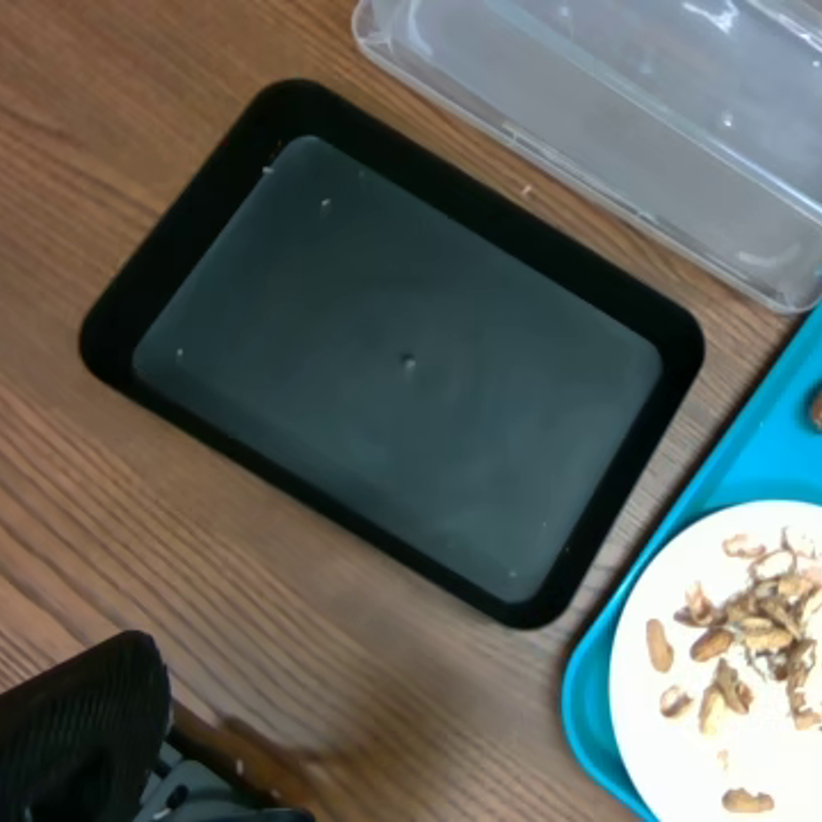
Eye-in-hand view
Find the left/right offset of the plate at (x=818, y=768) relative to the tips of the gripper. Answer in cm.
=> From here, 15.5 cm right.
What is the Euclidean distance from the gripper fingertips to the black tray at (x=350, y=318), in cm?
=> approx 32.9 cm
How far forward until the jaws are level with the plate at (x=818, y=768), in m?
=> Close to 0.193 m.
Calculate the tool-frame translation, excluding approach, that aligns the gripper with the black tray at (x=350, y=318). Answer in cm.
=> The gripper should go 9.2 cm left and 5.8 cm down.
